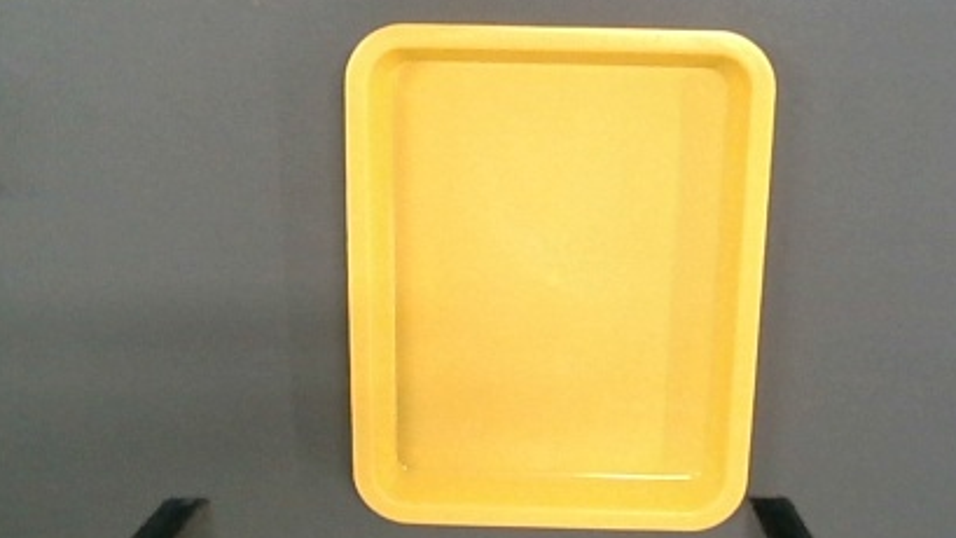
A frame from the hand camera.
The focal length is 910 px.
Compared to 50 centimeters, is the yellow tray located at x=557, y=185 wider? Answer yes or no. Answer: No
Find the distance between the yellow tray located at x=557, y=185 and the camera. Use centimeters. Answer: It's about 59.7 centimeters away.
